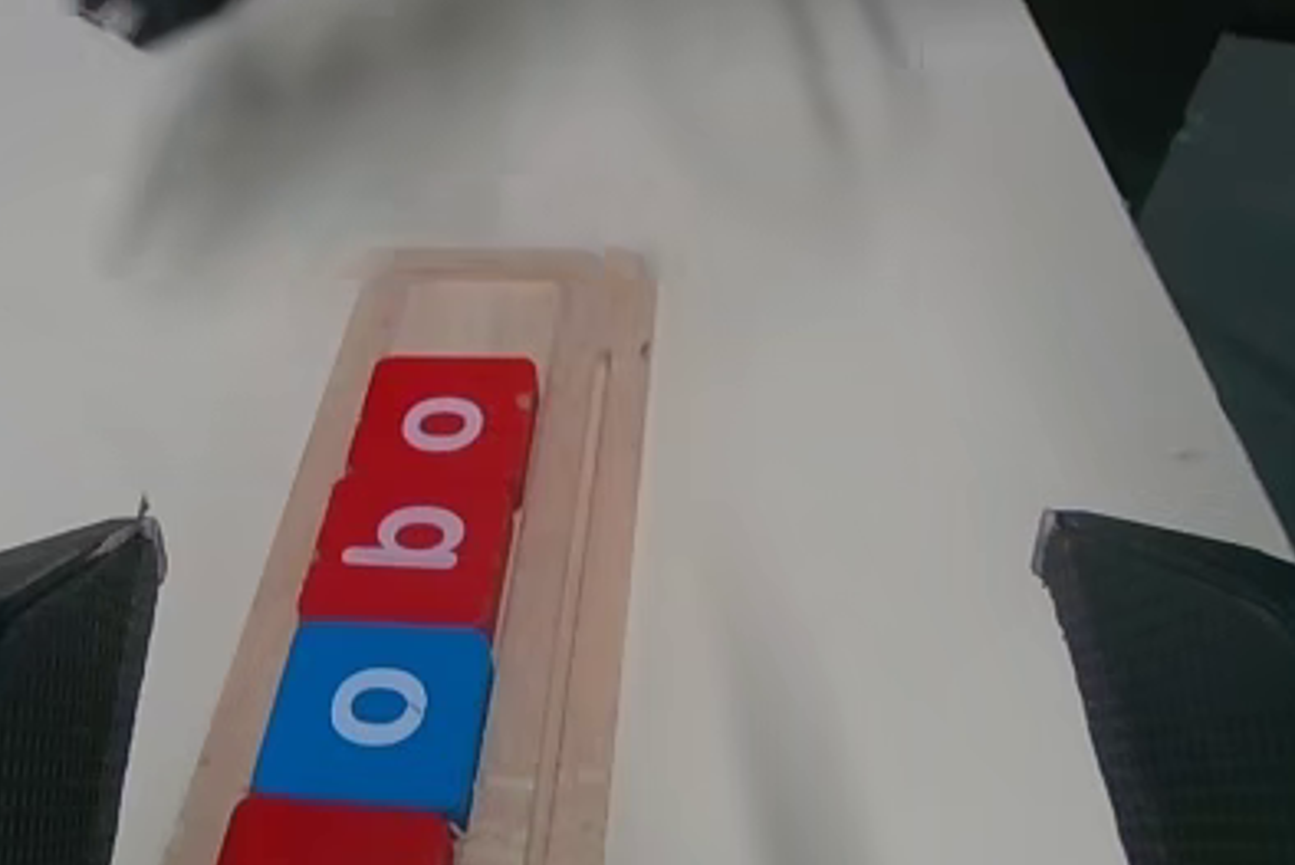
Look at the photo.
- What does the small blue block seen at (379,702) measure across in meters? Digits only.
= 0.031
